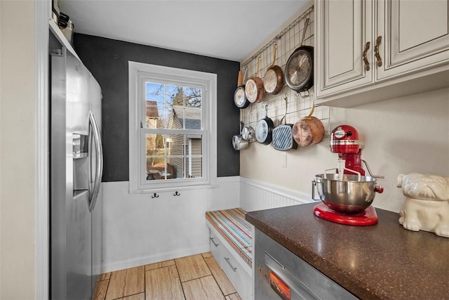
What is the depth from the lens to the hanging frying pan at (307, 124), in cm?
153.1
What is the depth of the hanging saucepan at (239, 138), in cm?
254.1
